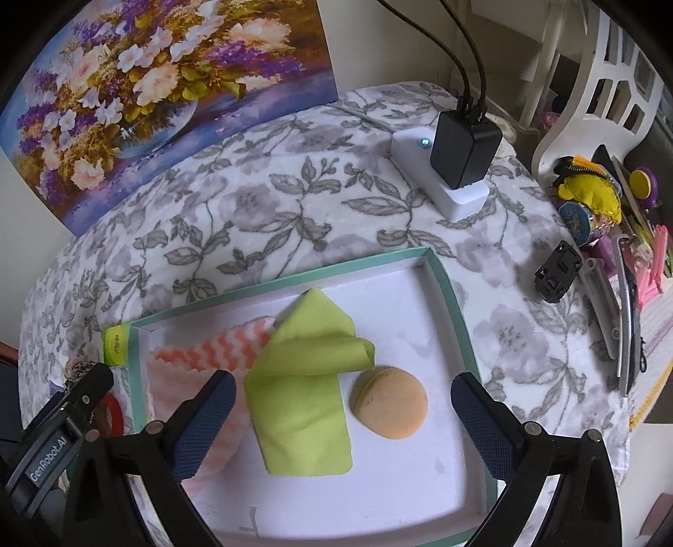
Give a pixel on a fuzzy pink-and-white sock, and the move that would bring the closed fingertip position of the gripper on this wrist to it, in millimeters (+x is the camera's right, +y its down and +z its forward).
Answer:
(219, 349), offset (-104, 8, 70)

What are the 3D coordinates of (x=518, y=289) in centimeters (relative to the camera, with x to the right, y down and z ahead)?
(16.1, -0.6, 19.5)

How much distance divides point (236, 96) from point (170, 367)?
35.4 centimetres

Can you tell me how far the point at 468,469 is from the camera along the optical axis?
5.90 inches

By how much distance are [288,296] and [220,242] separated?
0.349ft

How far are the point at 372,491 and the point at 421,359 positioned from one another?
0.111 metres

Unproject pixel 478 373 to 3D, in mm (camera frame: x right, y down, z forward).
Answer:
(93, 52, 152)

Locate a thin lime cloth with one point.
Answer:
(303, 378)

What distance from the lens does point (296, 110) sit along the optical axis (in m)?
0.312

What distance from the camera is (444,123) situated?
159 millimetres

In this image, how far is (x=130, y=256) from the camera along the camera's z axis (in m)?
0.254

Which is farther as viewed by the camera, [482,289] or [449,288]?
[482,289]

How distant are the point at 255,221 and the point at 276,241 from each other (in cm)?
3.8

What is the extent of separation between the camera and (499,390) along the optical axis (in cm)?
17.0

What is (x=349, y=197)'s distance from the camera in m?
0.245

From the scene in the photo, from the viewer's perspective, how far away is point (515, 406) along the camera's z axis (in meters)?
0.163

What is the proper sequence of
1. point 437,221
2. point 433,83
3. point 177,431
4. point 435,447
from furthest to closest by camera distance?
point 433,83
point 437,221
point 435,447
point 177,431

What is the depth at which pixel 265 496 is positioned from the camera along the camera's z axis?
0.159 m

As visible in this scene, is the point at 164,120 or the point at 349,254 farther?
the point at 164,120

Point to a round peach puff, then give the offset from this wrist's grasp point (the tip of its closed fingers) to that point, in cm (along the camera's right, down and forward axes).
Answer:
[390, 404], offset (3.2, 3.6, 3.2)
